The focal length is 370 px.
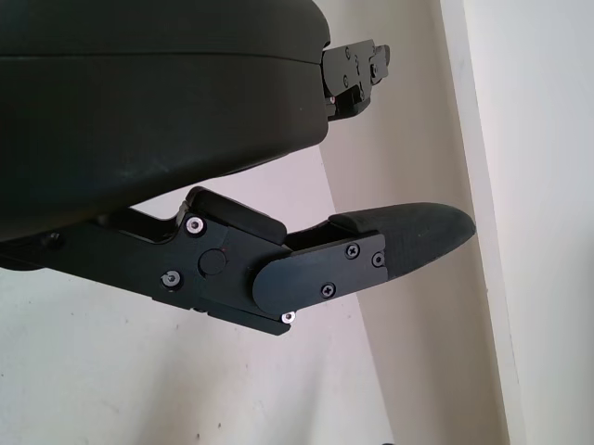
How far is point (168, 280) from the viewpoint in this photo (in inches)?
3.09

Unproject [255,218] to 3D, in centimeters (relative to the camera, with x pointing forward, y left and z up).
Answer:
(8.7, 1.0, 0.0)

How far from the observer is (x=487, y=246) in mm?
431

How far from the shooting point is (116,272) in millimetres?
74

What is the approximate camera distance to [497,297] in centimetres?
44.3

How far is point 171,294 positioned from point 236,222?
0.070 feet

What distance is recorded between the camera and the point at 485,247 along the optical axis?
17.02 inches

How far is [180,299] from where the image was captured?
0.265 feet

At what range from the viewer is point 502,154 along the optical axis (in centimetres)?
44.0

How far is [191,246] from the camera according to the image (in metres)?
0.079

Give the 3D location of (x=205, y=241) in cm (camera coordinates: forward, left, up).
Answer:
(8.0, 2.0, -0.5)

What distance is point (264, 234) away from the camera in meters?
0.087

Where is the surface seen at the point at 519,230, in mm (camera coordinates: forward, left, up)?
(460, -284, -14)
